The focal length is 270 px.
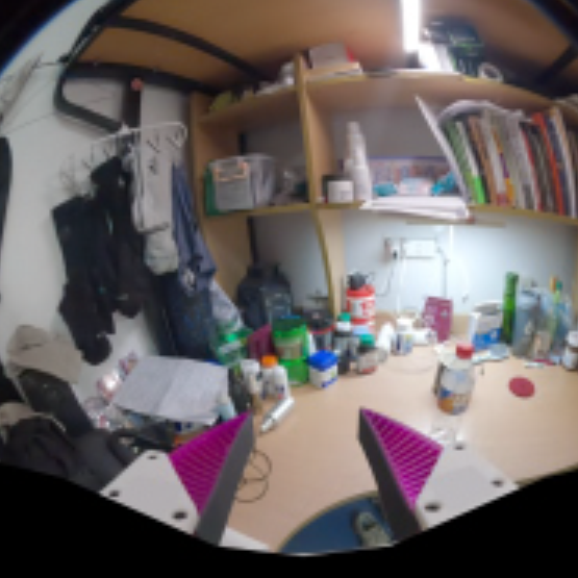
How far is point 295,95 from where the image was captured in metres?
0.64

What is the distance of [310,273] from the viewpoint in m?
1.17

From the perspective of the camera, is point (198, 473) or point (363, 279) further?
point (363, 279)

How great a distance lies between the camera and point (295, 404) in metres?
0.66

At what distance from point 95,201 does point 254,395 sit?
23.52 inches

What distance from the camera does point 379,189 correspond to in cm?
71.4

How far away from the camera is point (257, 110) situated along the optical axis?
2.455ft

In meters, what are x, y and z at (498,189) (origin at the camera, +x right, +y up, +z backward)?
(0.531, 0.273, -0.509)

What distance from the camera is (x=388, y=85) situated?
1.791 feet

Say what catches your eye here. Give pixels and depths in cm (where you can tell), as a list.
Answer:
- small red lid (523,388): 50.2 cm
- white box (242,182): 73.3 cm
- plastic bottle (454,379): 37.8 cm
- cluttered wooden tabletop (501,429): 41.2 cm
- tall green bottle (510,298): 68.7 cm
- strip light (410,14)

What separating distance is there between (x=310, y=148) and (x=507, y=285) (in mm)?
758

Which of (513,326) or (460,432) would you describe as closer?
(460,432)

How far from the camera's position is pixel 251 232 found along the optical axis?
47.87 inches

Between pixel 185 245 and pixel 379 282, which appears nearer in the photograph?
pixel 185 245

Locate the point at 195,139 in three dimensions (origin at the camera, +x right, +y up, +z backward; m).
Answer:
(-0.308, 0.490, -0.751)

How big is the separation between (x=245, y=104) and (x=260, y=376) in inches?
30.84

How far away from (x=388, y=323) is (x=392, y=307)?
10.1 centimetres

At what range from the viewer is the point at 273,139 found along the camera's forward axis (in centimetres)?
100.3
